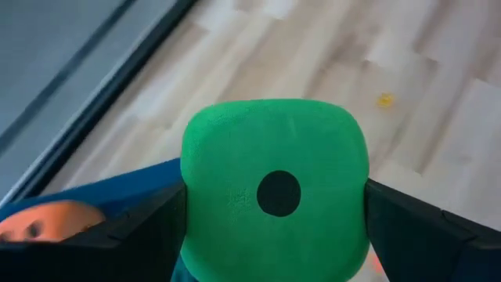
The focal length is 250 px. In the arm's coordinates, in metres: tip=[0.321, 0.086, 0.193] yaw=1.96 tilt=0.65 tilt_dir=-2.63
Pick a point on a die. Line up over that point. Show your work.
Die: pixel (275, 188)
Going straight down, the gripper lands at: (276, 187)
Gap right in the image ≈ 0.000 m
Gap up in the image ≈ -0.002 m
Image right, in the arm's axes = (cos(yaw), sin(yaw)) = (cos(1.96), sin(1.96)) = (-0.379, 0.925)
Image up, in the arm's axes = (-sin(yaw), cos(yaw)) = (-0.925, -0.379)
Move = gap right × image right + gap up × image up = 0.000 × (-0.379, 0.925) + (-0.002) × (-0.925, -0.379) = (0.002, 0.001) m
Goal = tip + move = (0.321, 0.086) + (0.002, 0.001) = (0.323, 0.087) m
Length of the move = √(0.002² + 0.001²) = 0.002 m
Lined up already (within 0.02 m)? 0.002 < 0.02, so yes
